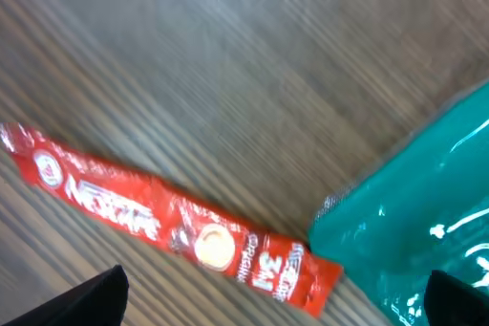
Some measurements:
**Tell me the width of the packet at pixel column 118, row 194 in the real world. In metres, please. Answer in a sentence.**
To fit around the packet at pixel column 118, row 194, the fingers should spread 0.028 metres.

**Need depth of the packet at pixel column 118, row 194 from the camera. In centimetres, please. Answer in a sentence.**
The camera is separated from the packet at pixel column 118, row 194 by 13.7 centimetres.

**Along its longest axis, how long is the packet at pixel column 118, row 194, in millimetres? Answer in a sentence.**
The longest measurement of the packet at pixel column 118, row 194 is around 169 millimetres.

